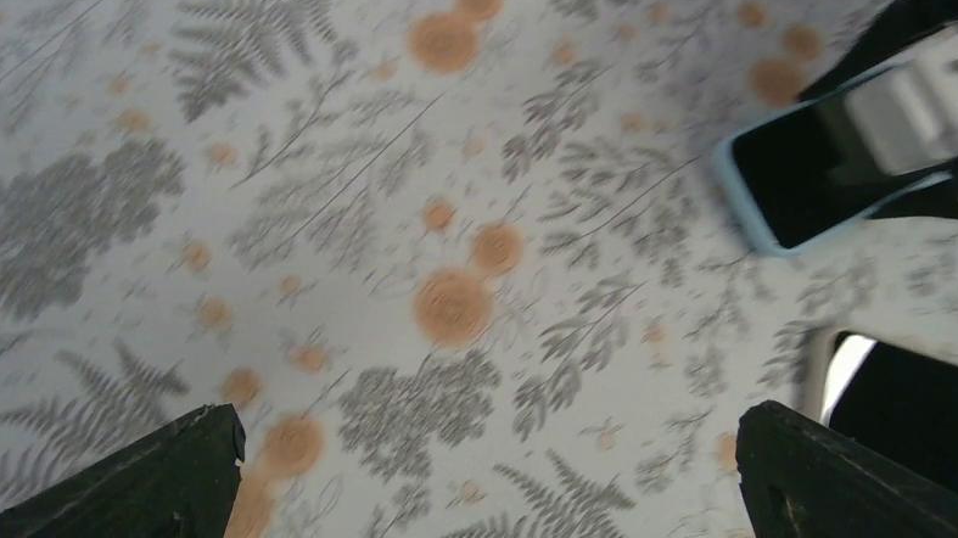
In this image, the phone @ 906,403 sits on the gripper's right.
The remaining forward travel before the fingers are even with the phone @ 906,403 is 14.2 centimeters.
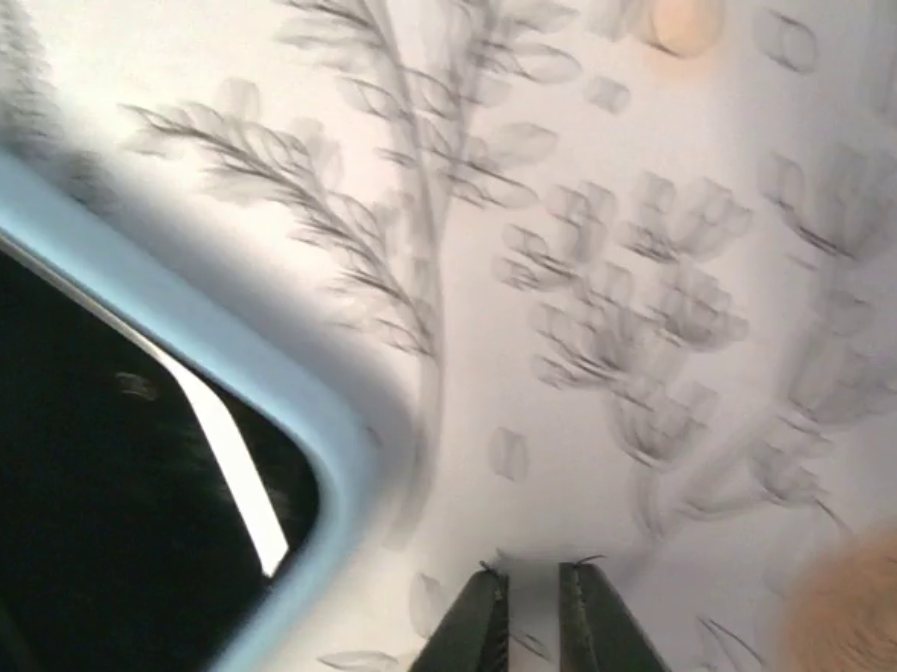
In this image, the light blue phone case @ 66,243 sits on the gripper's left.
